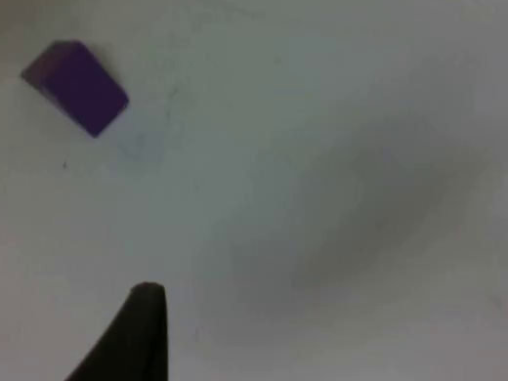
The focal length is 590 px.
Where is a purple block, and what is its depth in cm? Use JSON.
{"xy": [70, 77], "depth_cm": 32.9}
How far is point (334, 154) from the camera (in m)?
0.33
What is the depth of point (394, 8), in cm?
36.5
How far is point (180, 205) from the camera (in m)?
0.32
